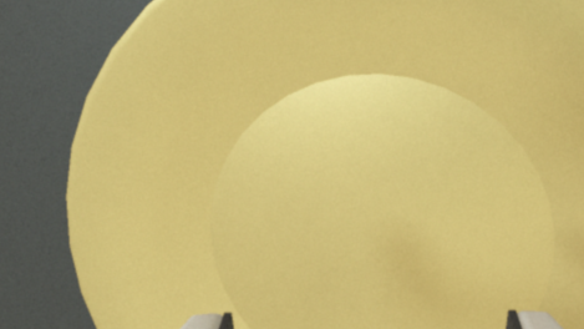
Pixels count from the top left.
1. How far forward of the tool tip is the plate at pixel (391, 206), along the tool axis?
11.3 cm.
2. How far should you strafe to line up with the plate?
Right: 1.0 cm.
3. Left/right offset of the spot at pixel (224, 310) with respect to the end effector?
Left: 6.8 cm.
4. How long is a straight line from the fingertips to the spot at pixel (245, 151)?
13.6 cm.
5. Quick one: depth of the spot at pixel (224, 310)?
27.8 cm.
